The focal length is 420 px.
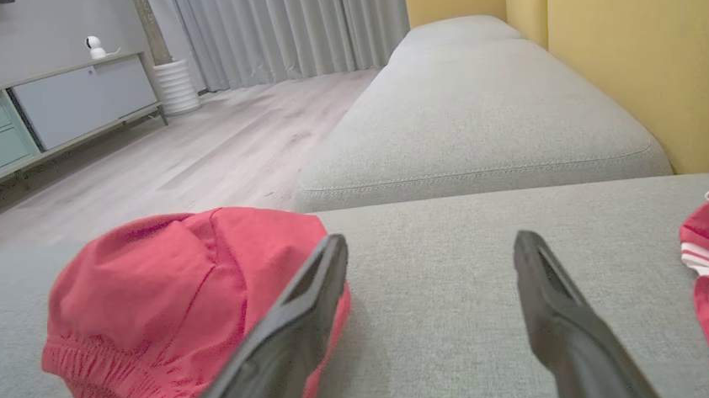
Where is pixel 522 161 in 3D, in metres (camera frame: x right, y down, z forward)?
(0.224, -0.052, 0.530)

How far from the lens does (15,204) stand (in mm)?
2133

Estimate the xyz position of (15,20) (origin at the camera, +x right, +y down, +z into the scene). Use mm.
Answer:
(-1807, -958, 2493)

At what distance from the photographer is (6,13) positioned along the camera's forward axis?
245.5 centimetres

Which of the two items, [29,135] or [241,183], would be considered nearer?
[241,183]

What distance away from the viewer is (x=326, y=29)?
3639 mm

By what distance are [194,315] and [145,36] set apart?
366.4cm

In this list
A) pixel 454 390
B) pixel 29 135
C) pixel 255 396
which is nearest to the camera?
pixel 255 396

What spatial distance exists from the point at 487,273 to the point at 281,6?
3820mm

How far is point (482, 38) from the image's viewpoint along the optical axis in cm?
146.8

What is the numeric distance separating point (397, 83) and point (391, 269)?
2.515ft

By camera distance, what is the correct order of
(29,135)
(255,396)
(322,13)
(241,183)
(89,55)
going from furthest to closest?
(322,13), (89,55), (29,135), (241,183), (255,396)

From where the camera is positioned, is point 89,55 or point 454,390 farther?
point 89,55

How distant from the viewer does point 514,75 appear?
2.776 feet

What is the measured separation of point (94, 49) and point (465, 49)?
2.465 meters

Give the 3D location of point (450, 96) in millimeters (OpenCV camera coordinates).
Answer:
(183, -196, 775)

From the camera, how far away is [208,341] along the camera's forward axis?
0.651ft

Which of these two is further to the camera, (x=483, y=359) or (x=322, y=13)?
(x=322, y=13)

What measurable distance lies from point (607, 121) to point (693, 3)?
17.6cm

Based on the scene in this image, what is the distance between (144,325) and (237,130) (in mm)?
2462

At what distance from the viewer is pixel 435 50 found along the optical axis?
4.439ft

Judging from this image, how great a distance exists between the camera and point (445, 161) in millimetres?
569

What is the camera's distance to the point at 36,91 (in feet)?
7.261
